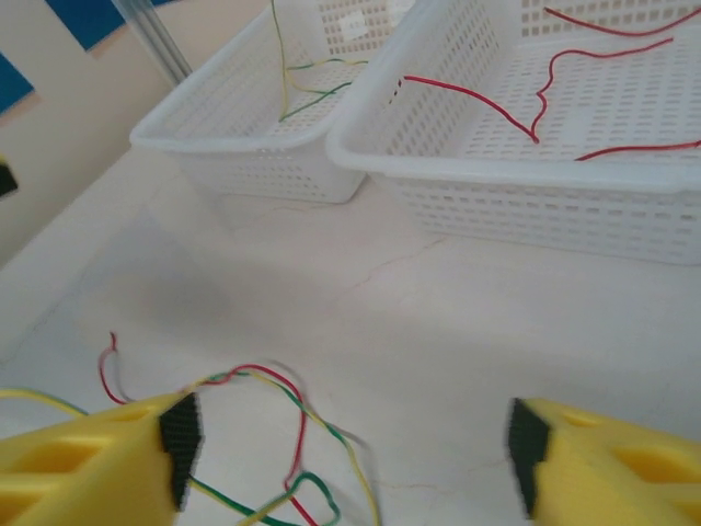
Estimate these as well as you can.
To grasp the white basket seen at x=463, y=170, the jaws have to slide right.
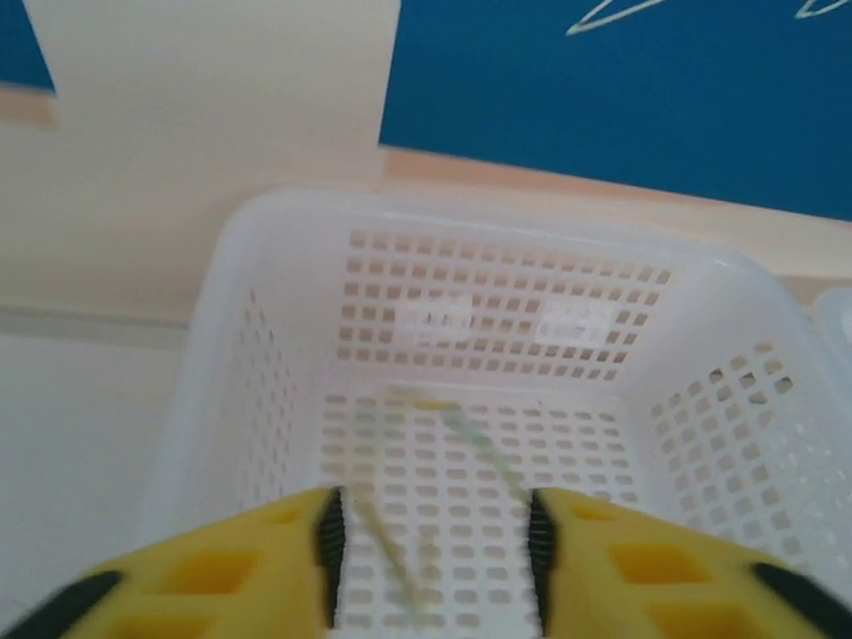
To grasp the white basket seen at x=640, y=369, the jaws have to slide right.
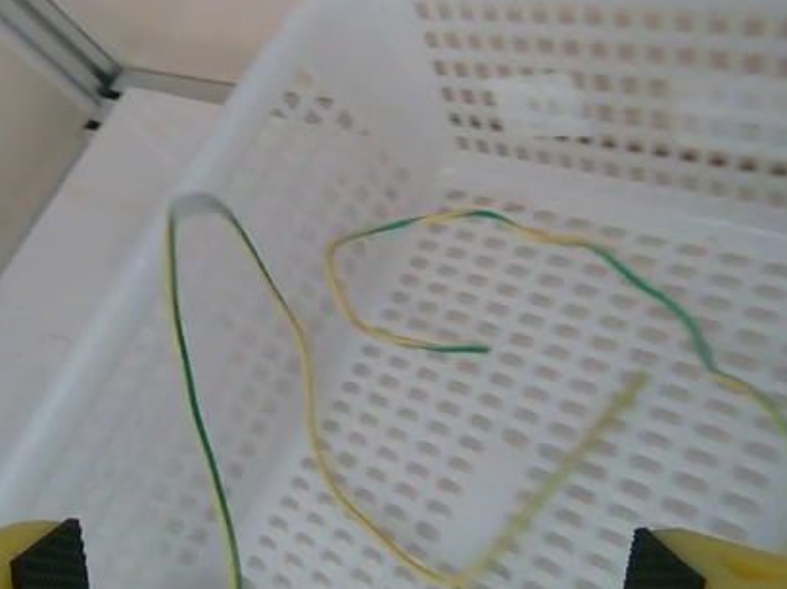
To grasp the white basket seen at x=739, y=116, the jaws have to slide right.
